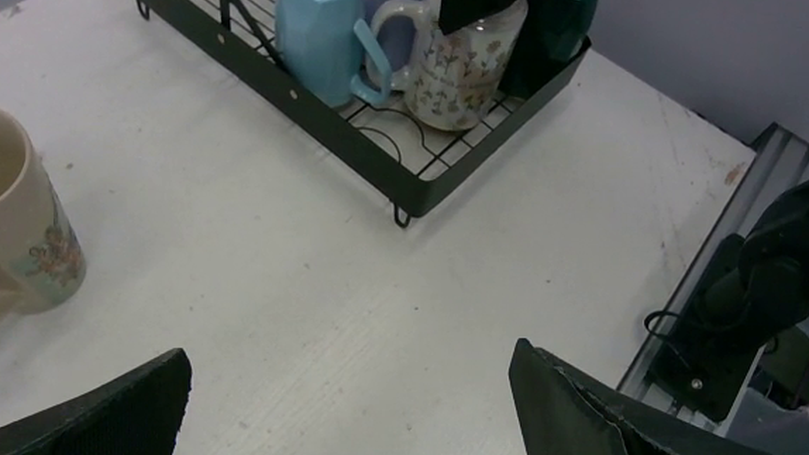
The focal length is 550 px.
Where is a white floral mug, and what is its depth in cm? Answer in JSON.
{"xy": [450, 79], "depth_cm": 48.4}
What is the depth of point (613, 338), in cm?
48.6
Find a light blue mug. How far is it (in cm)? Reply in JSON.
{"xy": [324, 37], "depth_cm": 45.4}
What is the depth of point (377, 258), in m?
0.488
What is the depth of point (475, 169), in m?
0.525
